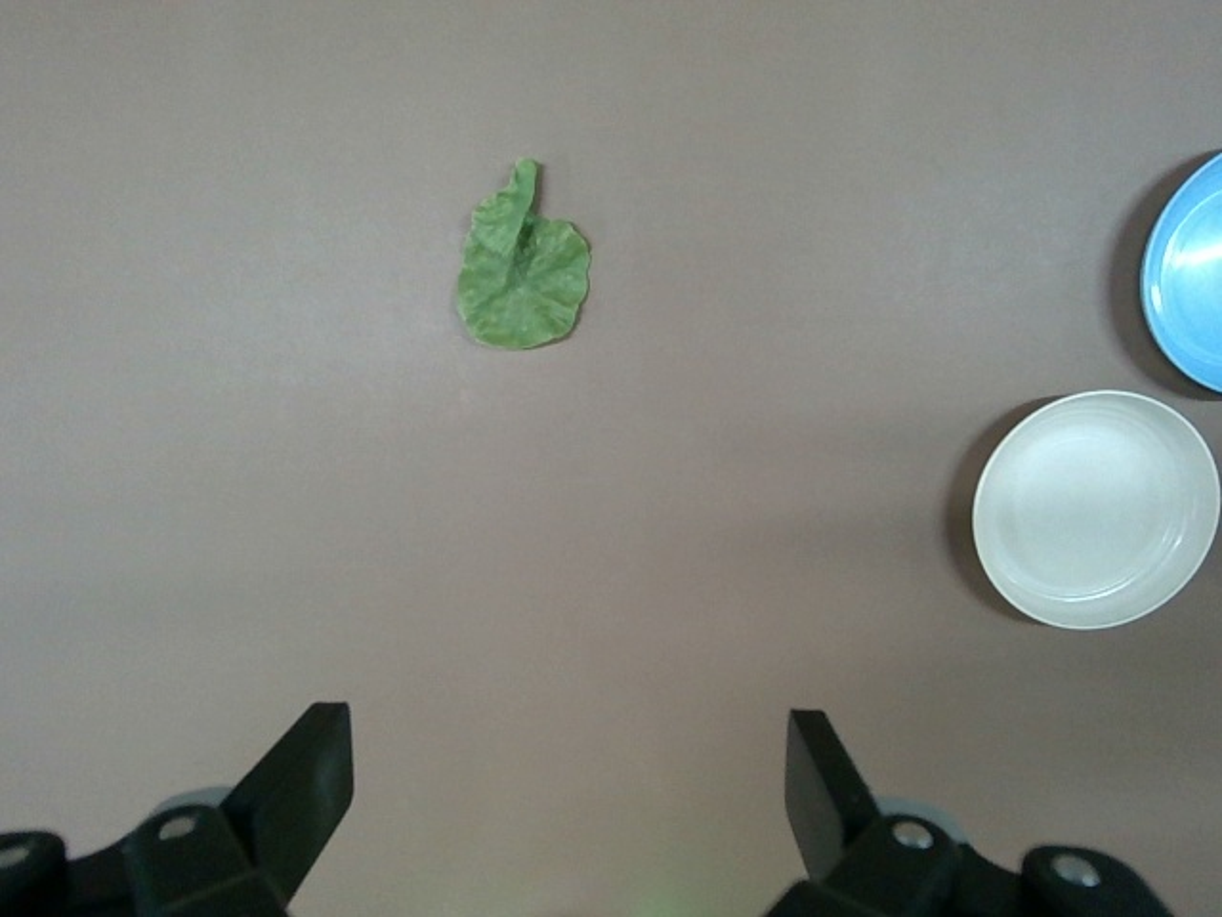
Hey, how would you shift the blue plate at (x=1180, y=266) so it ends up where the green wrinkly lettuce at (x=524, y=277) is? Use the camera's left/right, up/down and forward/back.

left 52.0 centimetres; down 0.6 centimetres; forward 1.9 centimetres

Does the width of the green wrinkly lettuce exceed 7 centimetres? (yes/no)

yes

